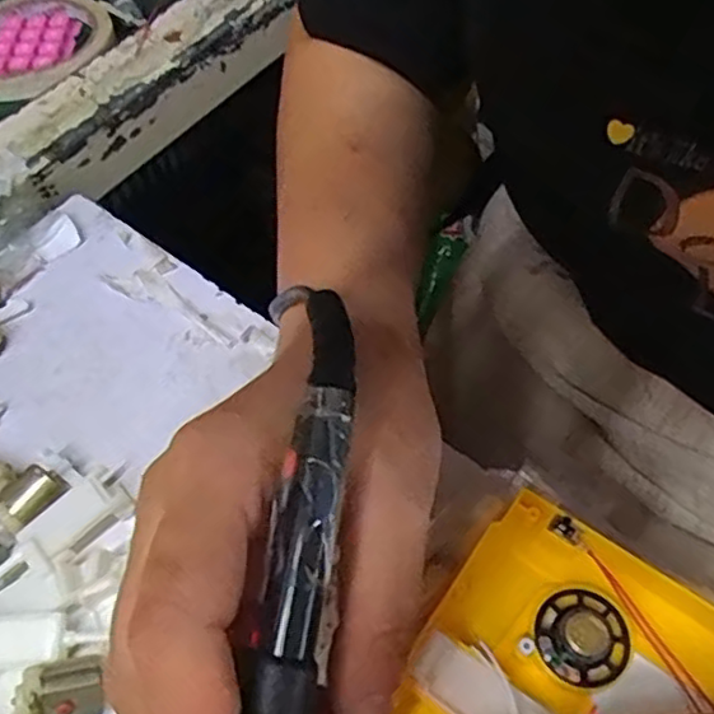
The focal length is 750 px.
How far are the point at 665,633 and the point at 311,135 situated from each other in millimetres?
234

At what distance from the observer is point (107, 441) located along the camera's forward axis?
1.035ft

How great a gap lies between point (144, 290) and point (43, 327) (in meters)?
0.049

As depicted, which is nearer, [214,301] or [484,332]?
[214,301]

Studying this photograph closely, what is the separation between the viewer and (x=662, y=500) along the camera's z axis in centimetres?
36.5

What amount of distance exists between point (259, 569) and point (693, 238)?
15.1 centimetres

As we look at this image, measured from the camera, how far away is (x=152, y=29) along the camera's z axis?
43.8 centimetres

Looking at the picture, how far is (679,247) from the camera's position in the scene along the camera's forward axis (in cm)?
22.4

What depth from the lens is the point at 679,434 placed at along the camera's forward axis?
355 millimetres

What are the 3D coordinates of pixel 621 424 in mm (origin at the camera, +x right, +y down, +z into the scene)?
(129, 33, 369)

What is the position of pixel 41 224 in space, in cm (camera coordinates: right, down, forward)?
(-16.0, -6.7, 37.2)

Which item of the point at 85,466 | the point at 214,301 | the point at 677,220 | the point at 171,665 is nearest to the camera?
the point at 171,665

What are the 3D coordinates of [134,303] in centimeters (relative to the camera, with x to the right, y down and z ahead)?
(-10.6, -2.5, 35.1)

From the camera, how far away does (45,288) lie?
0.357 meters

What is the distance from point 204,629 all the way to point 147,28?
1.299 ft

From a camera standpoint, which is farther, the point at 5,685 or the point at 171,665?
the point at 5,685

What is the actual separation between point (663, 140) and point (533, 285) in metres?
0.176

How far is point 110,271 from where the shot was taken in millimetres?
359

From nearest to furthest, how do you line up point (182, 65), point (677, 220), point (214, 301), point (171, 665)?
point (171, 665) → point (677, 220) → point (214, 301) → point (182, 65)

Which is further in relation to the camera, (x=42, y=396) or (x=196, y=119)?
(x=196, y=119)

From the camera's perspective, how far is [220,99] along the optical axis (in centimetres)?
46.9

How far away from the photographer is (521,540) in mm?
249

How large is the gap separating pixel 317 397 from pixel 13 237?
256 mm
